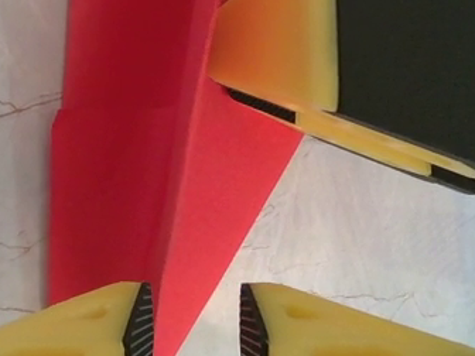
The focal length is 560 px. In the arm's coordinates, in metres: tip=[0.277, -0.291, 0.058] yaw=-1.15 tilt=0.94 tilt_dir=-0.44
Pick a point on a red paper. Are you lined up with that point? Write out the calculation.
Red paper: pixel (166, 170)
Spot straight below the gripper: (64, 277)
Error right in the image ≈ 0.029 m
Error up in the image ≈ 0.022 m
Image right, in the arm's axes = (cos(yaw), sin(yaw)) = (cos(-1.15), sin(-1.15)) = (0.408, -0.913)
Image up, in the arm's axes = (-sin(yaw), cos(yaw)) = (0.913, 0.408)
Move = error right · image right + error up · image up = 0.029 · (0.408, -0.913) + 0.022 · (0.913, 0.408) = (0.032, -0.018) m
Goal = tip + move = (0.277, -0.291) + (0.032, -0.018) = (0.309, -0.309) m
Length of the move = √(0.032² + (-0.018)²) = 0.037 m
Lined up (within 0.02 m)? 0.037 ≥ 0.02, so no
